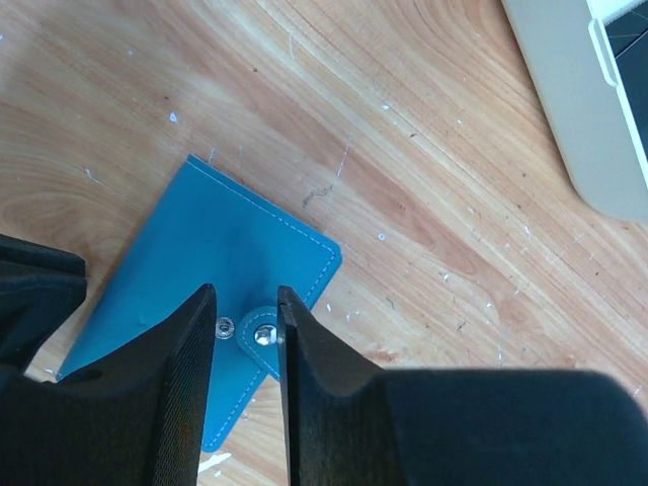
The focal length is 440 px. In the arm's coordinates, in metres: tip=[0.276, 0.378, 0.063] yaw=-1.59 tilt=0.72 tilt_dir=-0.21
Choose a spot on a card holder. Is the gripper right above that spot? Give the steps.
Card holder: at (219, 238)
Spot straight below the gripper: (239, 279)
Gap right in the image ≈ -0.007 m
Gap up in the image ≈ 0.017 m
Image right, in the arm's axes = (cos(yaw), sin(yaw)) = (cos(-1.59), sin(-1.59)) = (-0.019, -1.000)
Image up, in the arm's axes = (-sin(yaw), cos(yaw)) = (1.000, -0.019)
Move = gap right · image right + gap up · image up = -0.007 · (-0.019, -1.000) + 0.017 · (1.000, -0.019) = (0.017, 0.007) m
New position = tip + move = (0.276, 0.378) + (0.017, 0.007) = (0.293, 0.385) m
Distance to move = √(0.017² + 0.007²) = 0.018 m
Lined up (within 0.02 m)? 0.018 < 0.02, so yes
